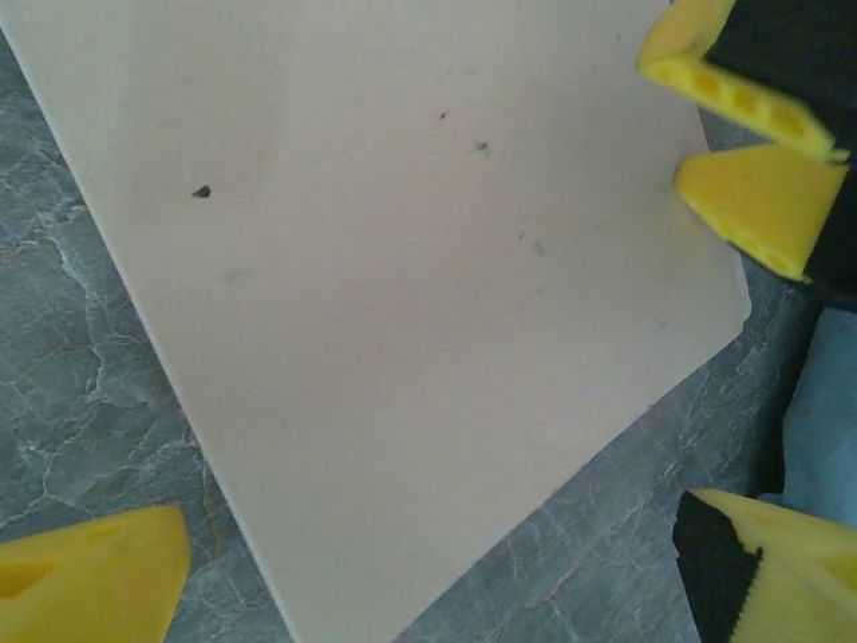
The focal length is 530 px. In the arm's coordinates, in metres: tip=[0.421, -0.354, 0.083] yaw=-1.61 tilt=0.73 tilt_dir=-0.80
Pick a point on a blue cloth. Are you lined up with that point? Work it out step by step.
Blue cloth: pixel (820, 402)
Where the gripper would land, going straight down: (313, 458)
Error right in the picture ≈ 0.228 m
Error up in the picture ≈ 0.003 m
Picture right, in the arm's axes = (cos(yaw), sin(yaw)) = (cos(-1.61), sin(-1.61)) = (-0.039, -0.999)
Picture up, in the arm's axes = (-sin(yaw), cos(yaw)) = (0.999, -0.039)
Move = error right × picture right + error up × picture up = 0.228 × (-0.039, -0.999) + 0.003 × (0.999, -0.039) = (-0.006, -0.228) m
Goal = tip + move = (0.421, -0.354) + (-0.006, -0.228) = (0.415, -0.582) m
Distance to move = √((-0.006)² + (-0.228)²) = 0.228 m
Lined up (within 0.02 m)? 0.228 ≥ 0.02, so no
